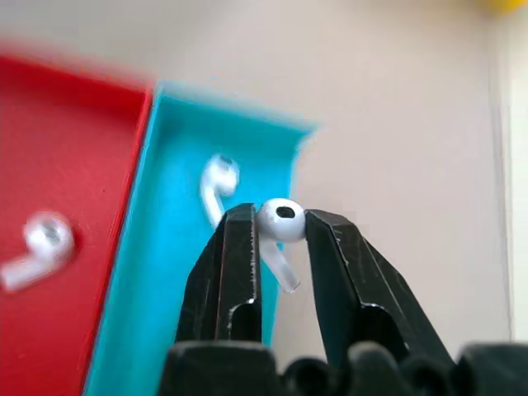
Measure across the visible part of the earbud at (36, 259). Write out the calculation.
Actual size ≈ 3.2 cm
Endpoints: (19, 289), (62, 217)
Apparent size = √((62 - 19)² + (289 - 217)²) = 84 px
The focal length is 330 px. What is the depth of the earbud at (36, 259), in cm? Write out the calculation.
Distance = focal length × actual size / apparent size = 330 × 3.2 / 84 = 12.6 cm
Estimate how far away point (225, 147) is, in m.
0.163
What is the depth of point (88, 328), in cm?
13.0
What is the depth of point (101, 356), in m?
0.118
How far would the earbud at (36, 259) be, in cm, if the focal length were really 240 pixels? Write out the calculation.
Distance = focal length × actual size / apparent size = 240 × 3.2 / 84 = 9.1 cm
